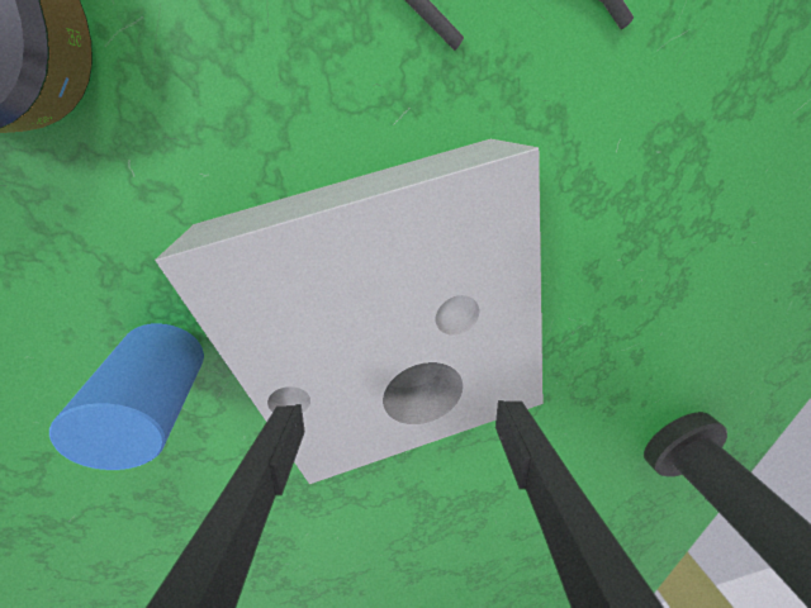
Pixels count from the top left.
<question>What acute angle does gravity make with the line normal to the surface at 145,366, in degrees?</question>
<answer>around 90 degrees</answer>
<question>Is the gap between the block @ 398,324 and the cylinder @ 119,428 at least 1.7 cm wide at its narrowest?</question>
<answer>yes</answer>
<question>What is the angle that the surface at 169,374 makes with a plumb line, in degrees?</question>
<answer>around 0 degrees</answer>
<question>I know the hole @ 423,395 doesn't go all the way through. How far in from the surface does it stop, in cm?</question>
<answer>around 3.4 cm</answer>
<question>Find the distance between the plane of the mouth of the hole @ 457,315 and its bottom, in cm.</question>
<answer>around 0.6 cm</answer>
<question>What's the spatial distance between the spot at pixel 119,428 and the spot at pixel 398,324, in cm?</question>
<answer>around 13.7 cm</answer>
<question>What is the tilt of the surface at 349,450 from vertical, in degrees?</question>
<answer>around 90 degrees</answer>
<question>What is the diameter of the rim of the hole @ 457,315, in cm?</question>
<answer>around 2.5 cm</answer>
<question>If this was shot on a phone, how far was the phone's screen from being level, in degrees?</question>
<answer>around 32 degrees</answer>
